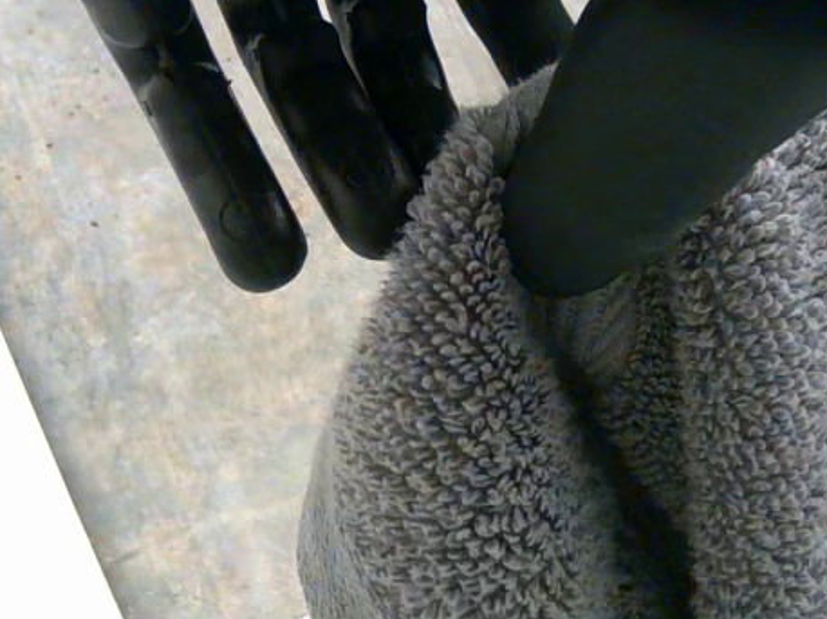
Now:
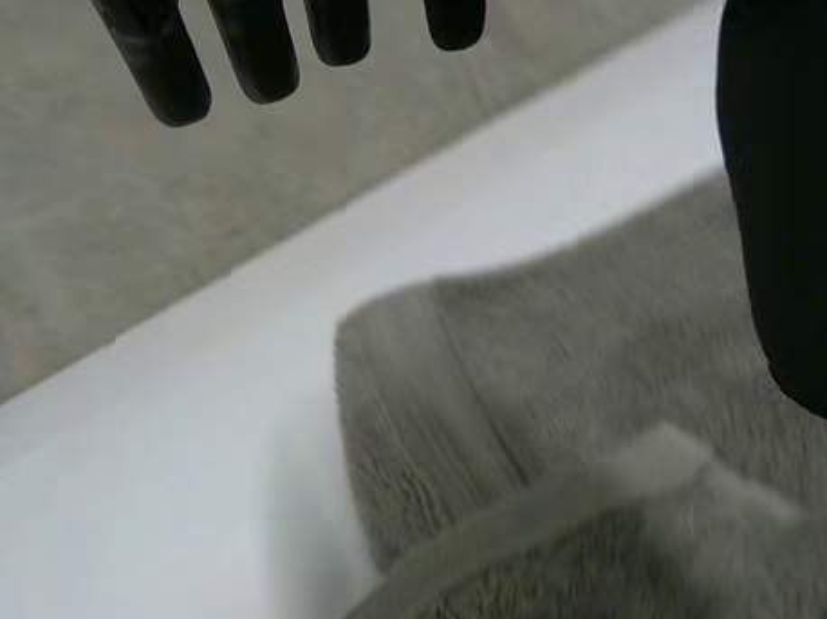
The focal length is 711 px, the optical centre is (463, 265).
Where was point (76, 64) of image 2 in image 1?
[311, 398]
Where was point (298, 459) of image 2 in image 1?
out of view
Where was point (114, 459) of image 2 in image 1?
out of view
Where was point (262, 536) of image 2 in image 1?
out of view
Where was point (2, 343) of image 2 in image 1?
[217, 611]
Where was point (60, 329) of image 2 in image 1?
[261, 605]
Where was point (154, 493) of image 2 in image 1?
out of view
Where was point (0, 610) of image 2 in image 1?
out of view
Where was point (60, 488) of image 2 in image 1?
out of view
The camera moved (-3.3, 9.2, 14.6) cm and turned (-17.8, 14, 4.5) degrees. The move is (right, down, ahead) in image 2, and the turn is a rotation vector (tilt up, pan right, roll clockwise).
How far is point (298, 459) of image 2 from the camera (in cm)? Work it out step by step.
In image 1: out of view, so can't triangulate
Depth ≈ 33.8 cm
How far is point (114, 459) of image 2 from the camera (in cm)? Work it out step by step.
In image 1: out of view, so can't triangulate
Depth ≈ 41.9 cm
